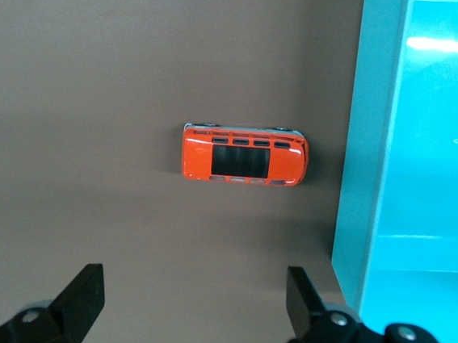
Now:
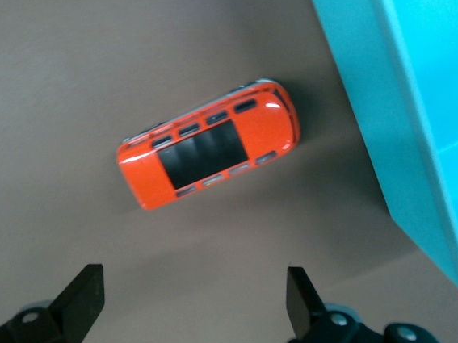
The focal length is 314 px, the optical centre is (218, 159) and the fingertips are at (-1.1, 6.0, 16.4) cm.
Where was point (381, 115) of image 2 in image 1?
[357, 193]
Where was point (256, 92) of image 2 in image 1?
[292, 139]
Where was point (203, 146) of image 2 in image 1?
[244, 156]
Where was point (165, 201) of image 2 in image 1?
[200, 178]
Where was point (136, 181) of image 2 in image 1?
[189, 156]
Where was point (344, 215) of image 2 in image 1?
[302, 245]
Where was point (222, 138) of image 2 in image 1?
[258, 157]
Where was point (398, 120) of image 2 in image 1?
[365, 203]
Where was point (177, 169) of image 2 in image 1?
[220, 162]
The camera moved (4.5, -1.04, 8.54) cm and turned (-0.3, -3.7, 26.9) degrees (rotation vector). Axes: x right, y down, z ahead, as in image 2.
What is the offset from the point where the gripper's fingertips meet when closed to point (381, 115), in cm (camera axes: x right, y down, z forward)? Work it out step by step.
Same point in image 1: (357, 193)
Lens distortion: small
With the camera's turn undone = (357, 193) rotated by (0.3, 3.7, -26.9) degrees = (381, 119)
Shift in y = 119 − 115 = 4 px, too small to triangulate
Depth ≈ 18.0 cm
Right of the camera ≈ 9.5 cm
Down from the camera ≈ -2.5 cm
Offset = (right, down, depth) − fingertips = (9.5, -2.5, 18.0) − (-1.1, 6.0, 16.4) = (10.6, -8.5, 1.6) cm
Between the fingers? no
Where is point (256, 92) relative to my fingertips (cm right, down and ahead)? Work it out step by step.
Same point in image 1: (292, 139)
Lens distortion: small
With the camera's turn undone = (292, 139) rotated by (0.3, 3.7, -26.9) degrees = (295, 101)
Shift in x = 295 − 256 = 39 px
Pixels from centre = 295 − 218 = 77 px
Depth = (focal length × move right − pixels from centre × move ahead) / shift = (314 × 4.5 − 77 × 8.54) / 39 = (1413 − 657.58) / 39 = 755.42 / 39 = 19.4 cm
Right of the camera = (x − centre x) × depth / focal length = (256 − 218) × 19.4 / 314 = 2.3 cm
Down from the camera = (y − centre y) × depth / focal length = (92 − 159) × 19.4 / 314 = -4.1 cm
Offset = (right, down, depth) − fingertips = (2.3, -4.1, 19.4) − (-1.1, 6.0, 16.4) = (3.4, -10.1, 3.0) cm
Between the fingers? no
